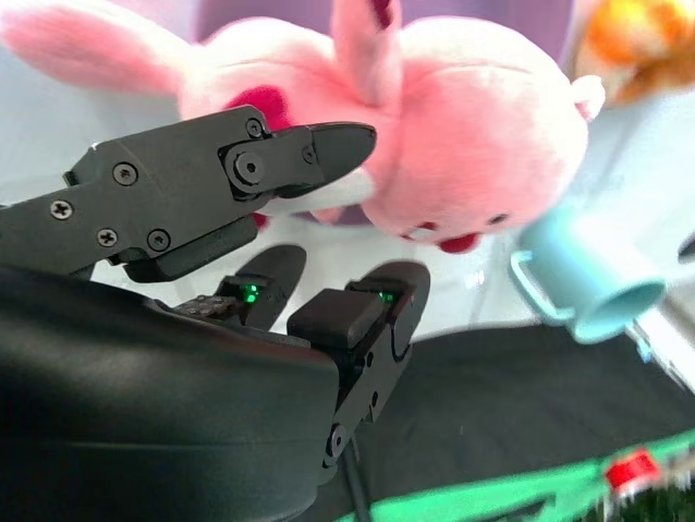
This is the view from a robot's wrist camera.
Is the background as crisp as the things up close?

No, it's blurrier

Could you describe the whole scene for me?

A black mechanical gripper with small glowing green lights fills the left and lower part of the view. Beyond it, a pink stuffed animal lies on a whitish surface beside a tipped light blue mug, with a blurry orange fuzzy item in the upper right corner. Below them are a dark area and a strip of bright green, with a small red and white object near the lower right.

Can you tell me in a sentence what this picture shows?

A black robotic gripper reaches toward a pink plush toy lying on a pale surface, with a light blue mug nearby.

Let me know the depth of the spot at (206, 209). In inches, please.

3.4 inches

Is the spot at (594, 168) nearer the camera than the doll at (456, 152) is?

No

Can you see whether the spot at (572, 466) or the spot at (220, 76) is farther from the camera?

The spot at (572, 466)

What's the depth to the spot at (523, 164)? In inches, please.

6.3 inches

